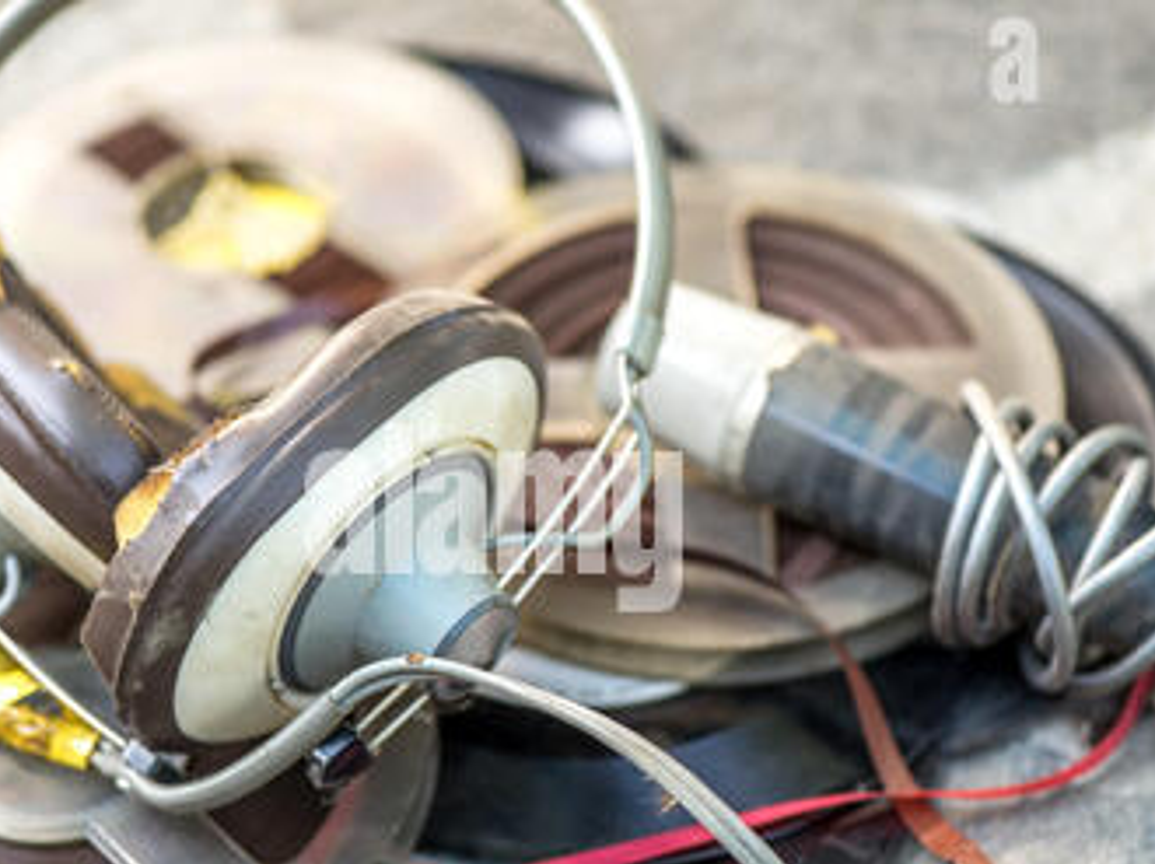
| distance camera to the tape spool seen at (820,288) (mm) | 760 |
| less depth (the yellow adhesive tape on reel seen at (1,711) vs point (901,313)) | yellow adhesive tape on reel seen at (1,711) |
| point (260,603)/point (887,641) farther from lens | point (887,641) |
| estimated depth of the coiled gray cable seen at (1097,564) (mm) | 650 |
